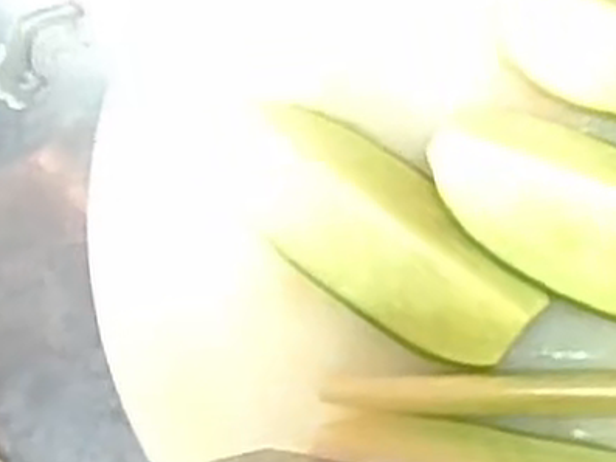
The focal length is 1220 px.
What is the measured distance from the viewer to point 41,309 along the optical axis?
23.93 inches

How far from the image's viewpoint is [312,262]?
52.0 cm

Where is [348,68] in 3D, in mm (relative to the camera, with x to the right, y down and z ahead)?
(19, -73, 552)

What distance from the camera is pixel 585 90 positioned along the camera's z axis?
0.525 meters

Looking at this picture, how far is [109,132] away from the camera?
21.97 inches

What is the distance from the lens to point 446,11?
1.817 feet

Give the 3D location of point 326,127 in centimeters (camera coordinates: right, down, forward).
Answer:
(0.8, -4.5, 52.8)

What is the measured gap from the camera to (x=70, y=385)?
1.977 feet

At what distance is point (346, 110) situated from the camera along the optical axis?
1.775 ft

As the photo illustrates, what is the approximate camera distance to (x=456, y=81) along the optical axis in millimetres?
536

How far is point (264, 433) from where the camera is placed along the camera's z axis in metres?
0.537

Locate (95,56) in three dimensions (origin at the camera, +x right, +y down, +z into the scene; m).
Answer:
(-0.108, -0.089, 0.626)
